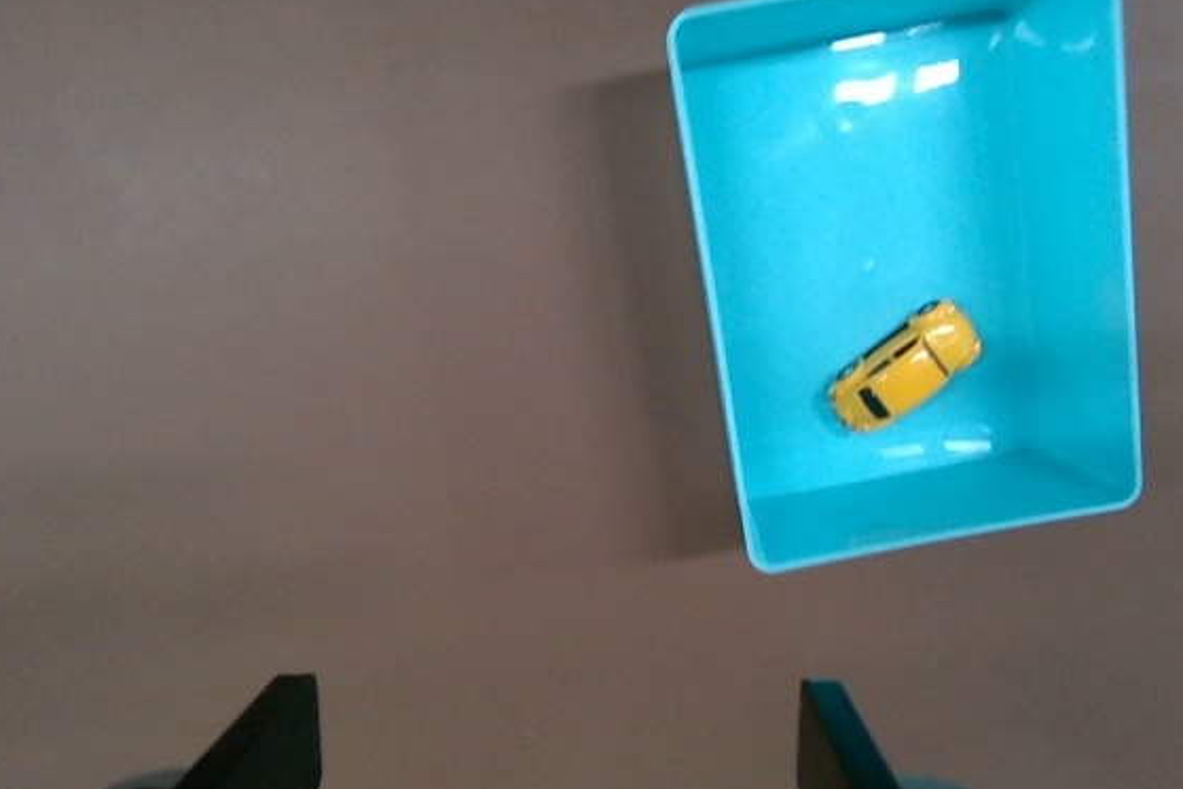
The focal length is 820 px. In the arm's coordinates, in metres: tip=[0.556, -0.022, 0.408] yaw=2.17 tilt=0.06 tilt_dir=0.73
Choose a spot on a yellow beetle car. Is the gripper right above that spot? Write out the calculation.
Yellow beetle car: at (938, 343)
Going straight down, the gripper lands at: (594, 383)
Error right in the image ≈ 0.227 m
Error up in the image ≈ 0.028 m
Image right, in the arm's axes = (cos(yaw), sin(yaw)) = (cos(2.17), sin(2.17)) = (-0.564, 0.826)
Image up, in the arm's axes = (-sin(yaw), cos(yaw)) = (-0.826, -0.564)
Move = error right · image right + error up · image up = 0.227 · (-0.564, 0.826) + 0.028 · (-0.826, -0.564) = (-0.151, 0.172) m
Goal = tip + move = (0.556, -0.022) + (-0.151, 0.172) = (0.405, 0.150) m
Distance to move = √((-0.151)² + 0.172²) = 0.229 m
Lined up (within 0.02 m)? 0.229 ≥ 0.02, so no
